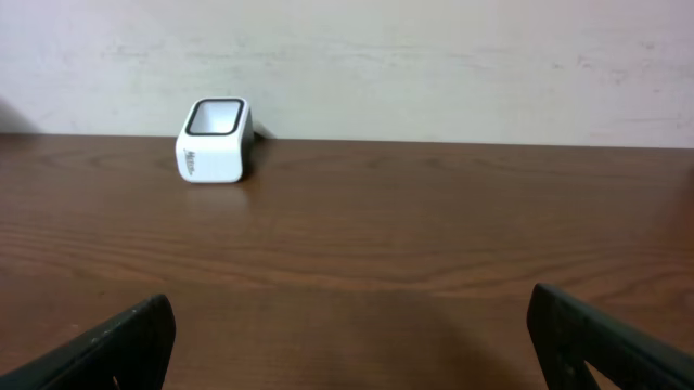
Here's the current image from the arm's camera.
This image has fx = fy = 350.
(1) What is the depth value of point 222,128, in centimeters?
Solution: about 49.1 cm
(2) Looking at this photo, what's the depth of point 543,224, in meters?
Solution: about 0.405 m
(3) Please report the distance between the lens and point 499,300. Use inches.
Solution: about 12.2 in
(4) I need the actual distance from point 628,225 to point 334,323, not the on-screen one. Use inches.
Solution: about 14.3 in
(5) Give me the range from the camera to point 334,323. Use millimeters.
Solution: about 289 mm
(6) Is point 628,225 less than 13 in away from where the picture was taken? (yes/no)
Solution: no
